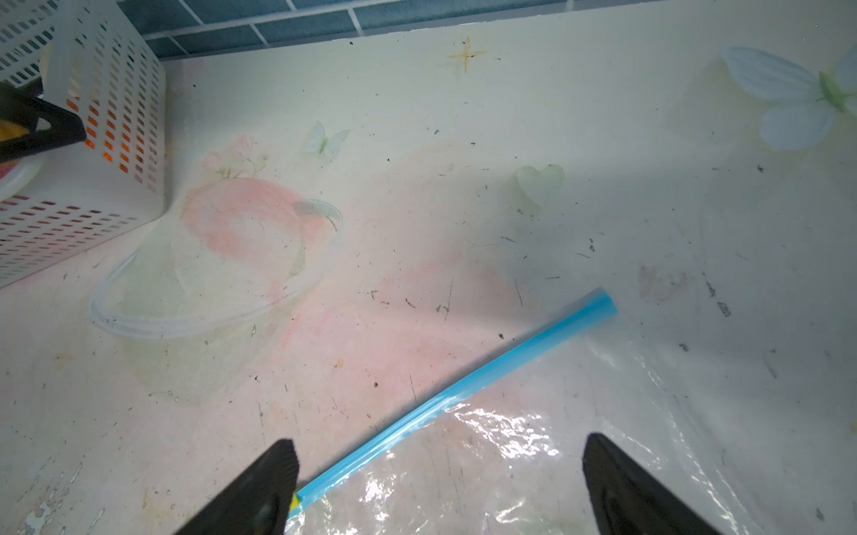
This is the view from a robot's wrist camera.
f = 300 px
Does the TCP fall short of the white perforated plastic basket at (93, 194) after 30 cm along its heading? Return a boolean.
Answer: False
how much up/down does the arm need to go, in the gripper's own frame, to face the white perforated plastic basket at (93, 194) straight on
Tell me briefly.
Answer: Move 3.5 cm up.
is the gripper right of the white perforated plastic basket at (93, 194)
Return a boolean.
Answer: True
